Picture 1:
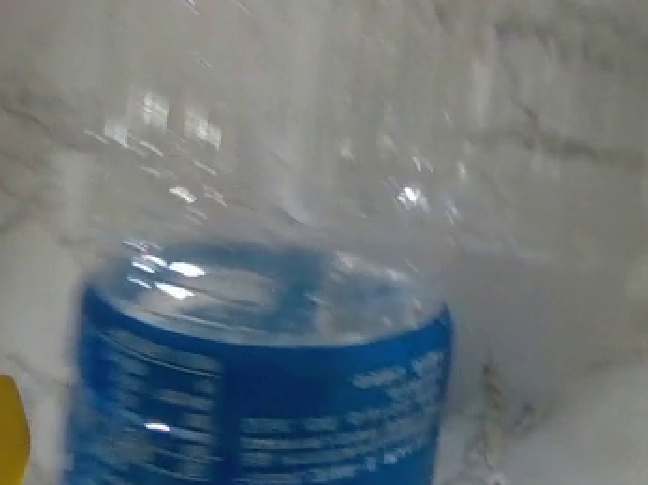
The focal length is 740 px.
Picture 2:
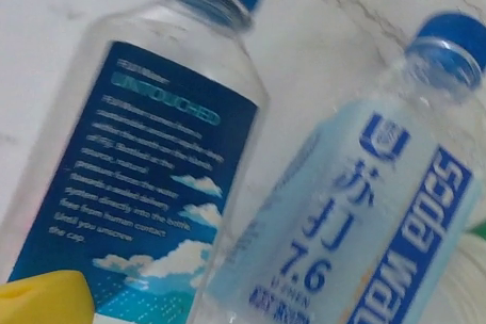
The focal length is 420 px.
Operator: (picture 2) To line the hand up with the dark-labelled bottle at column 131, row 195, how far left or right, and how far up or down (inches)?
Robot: 1.6 inches left / 0.7 inches up
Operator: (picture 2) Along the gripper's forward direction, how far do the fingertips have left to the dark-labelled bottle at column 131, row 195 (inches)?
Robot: about 0.6 inches
